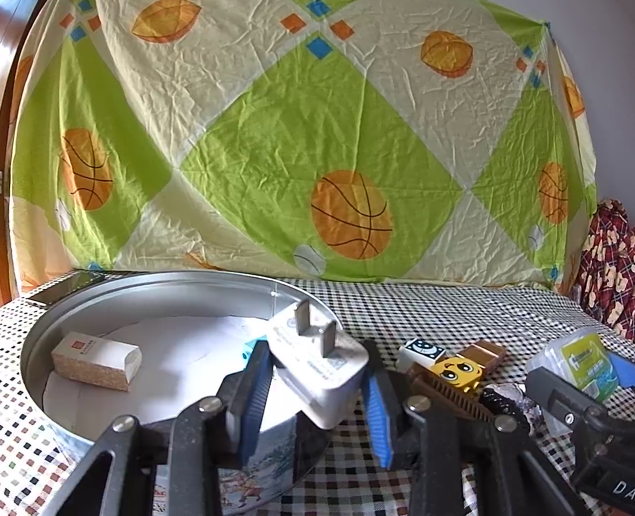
The brown block at column 484, row 354 and the white plug adapter at column 318, row 369: distance?
(A) 14 centimeters
(B) 28 centimeters
(C) 56 centimeters
B

How far from the camera would you say the small beige box at column 97, row 361 is?
(A) 30 centimeters
(B) 18 centimeters
(C) 10 centimeters
(D) 6 centimeters
B

Find the depth of pixel column 249, row 484.
(A) 11 centimeters
(B) 23 centimeters
A

need distance the basketball-print sheet at column 299, row 114 to the white cube at column 422, row 352
(A) 41 centimeters
(B) 260 centimeters
(C) 76 centimeters
(D) 140 centimeters
A

Tell me the distance from the camera to pixel column 171, row 230.
(A) 74 centimeters
(B) 49 centimeters
(C) 169 centimeters
(D) 112 centimeters
B

Along the optical axis, what's the offset from the white cube at column 422, row 352 to pixel column 351, row 67?
(A) 52 centimeters
(B) 19 centimeters
(C) 31 centimeters
(D) 86 centimeters
B

Report the depth value at pixel column 512, row 155.
(A) 101 centimeters
(B) 15 centimeters
(C) 28 centimeters
(D) 53 centimeters
D

